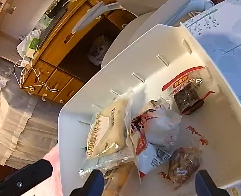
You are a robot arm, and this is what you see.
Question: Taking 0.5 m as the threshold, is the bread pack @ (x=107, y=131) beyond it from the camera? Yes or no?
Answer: no

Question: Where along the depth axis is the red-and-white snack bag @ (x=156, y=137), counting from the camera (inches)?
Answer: ~8.2 in

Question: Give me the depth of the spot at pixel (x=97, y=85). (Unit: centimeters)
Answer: ~33.5 cm

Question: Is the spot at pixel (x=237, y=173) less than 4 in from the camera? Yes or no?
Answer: no

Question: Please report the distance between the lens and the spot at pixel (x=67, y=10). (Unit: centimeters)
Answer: ~96.0 cm

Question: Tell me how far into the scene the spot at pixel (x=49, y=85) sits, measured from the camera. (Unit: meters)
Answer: ~1.243 m

